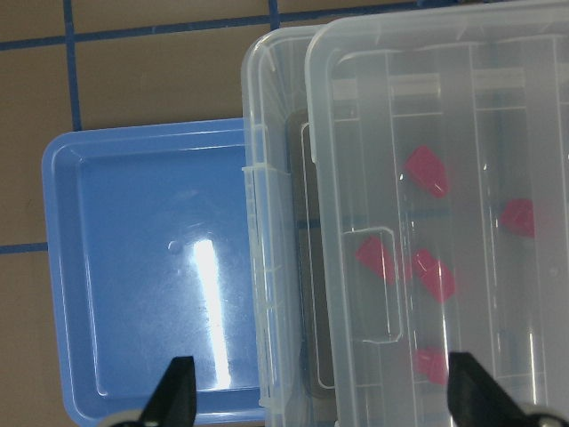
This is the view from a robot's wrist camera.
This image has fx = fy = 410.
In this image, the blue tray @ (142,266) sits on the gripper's left.
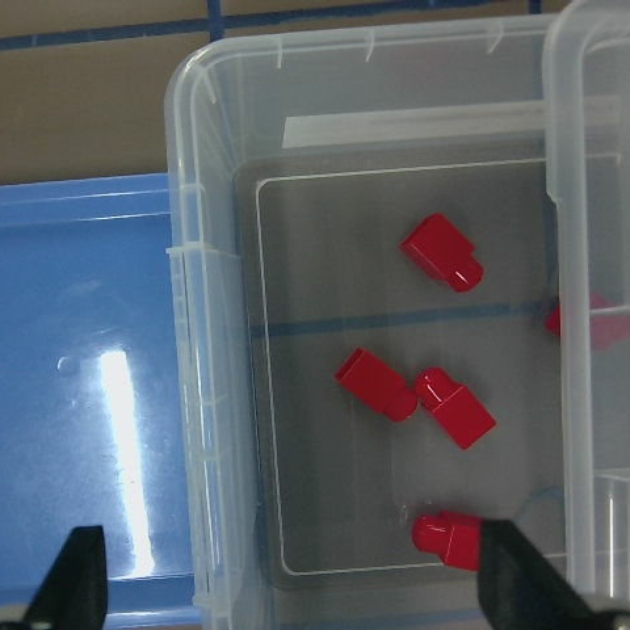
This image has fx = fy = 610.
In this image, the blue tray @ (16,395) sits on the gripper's left.
